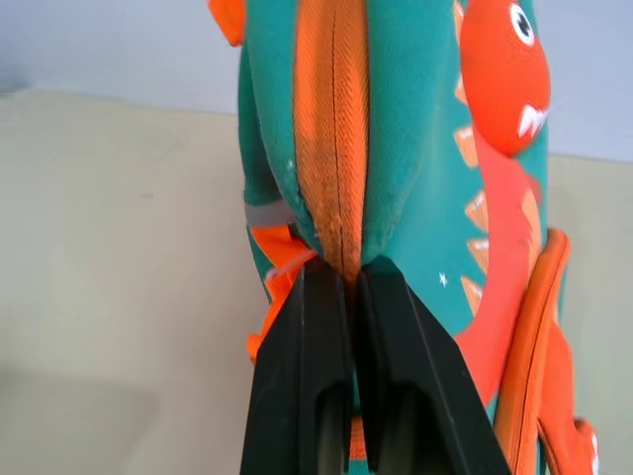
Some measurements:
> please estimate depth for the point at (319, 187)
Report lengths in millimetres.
81 millimetres
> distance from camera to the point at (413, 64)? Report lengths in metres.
0.085 metres
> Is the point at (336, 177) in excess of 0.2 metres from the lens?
no
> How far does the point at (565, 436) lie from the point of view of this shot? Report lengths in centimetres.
16.1 centimetres
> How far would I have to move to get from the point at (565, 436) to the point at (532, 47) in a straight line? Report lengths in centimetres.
16.7 centimetres
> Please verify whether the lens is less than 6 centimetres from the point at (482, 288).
no
